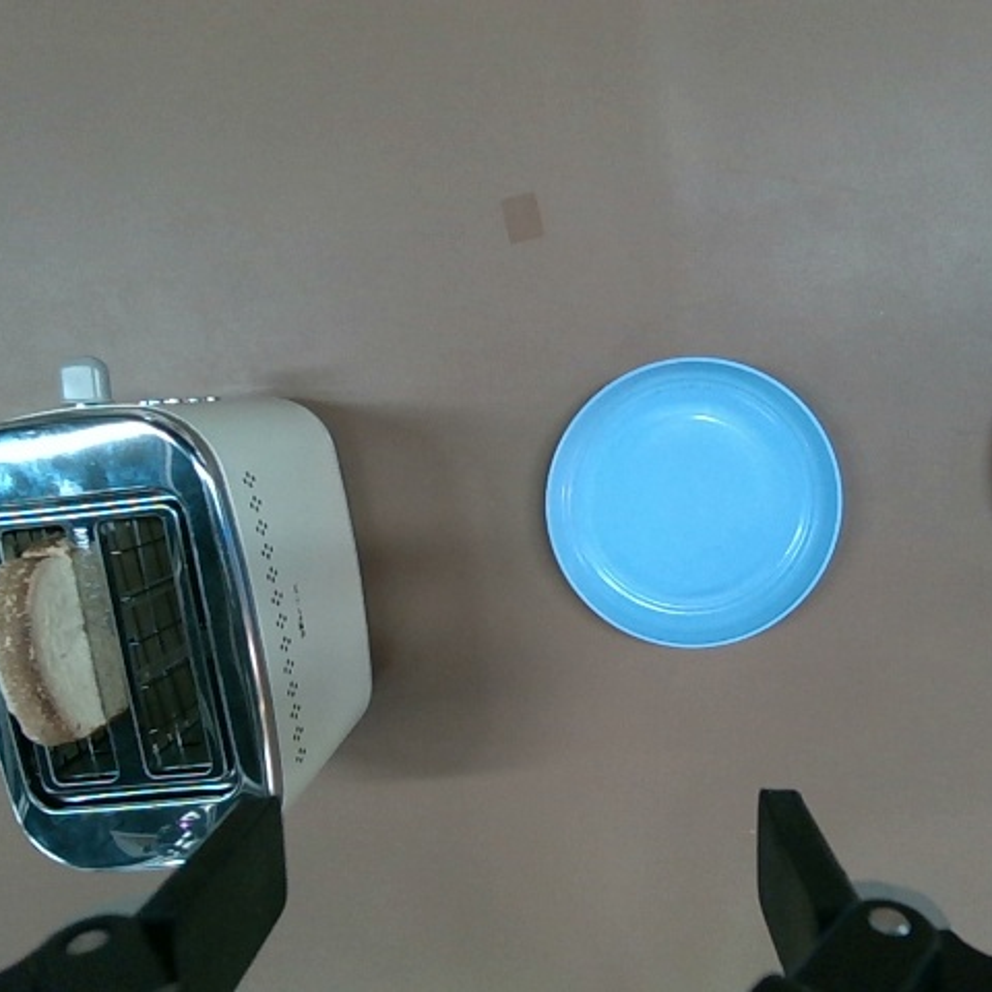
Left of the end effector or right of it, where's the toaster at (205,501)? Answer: left
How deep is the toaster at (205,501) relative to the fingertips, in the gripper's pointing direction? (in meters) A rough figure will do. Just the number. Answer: 0.24
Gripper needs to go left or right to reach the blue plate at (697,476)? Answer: right
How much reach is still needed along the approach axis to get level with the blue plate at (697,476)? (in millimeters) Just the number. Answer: 395
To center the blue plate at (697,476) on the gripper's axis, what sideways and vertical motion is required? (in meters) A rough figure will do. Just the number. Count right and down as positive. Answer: 0.09, -0.05
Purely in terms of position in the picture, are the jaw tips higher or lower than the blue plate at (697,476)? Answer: lower
